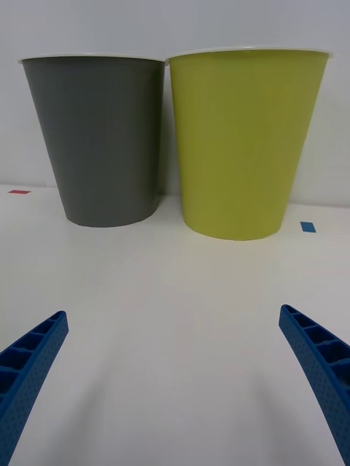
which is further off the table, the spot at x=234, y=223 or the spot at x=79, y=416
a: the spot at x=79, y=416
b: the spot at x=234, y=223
b

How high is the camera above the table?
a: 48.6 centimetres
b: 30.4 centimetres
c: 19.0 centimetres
c

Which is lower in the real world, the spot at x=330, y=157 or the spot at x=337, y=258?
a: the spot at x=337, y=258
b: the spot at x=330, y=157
a

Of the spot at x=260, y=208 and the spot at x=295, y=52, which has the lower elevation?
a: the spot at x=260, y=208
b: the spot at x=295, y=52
a

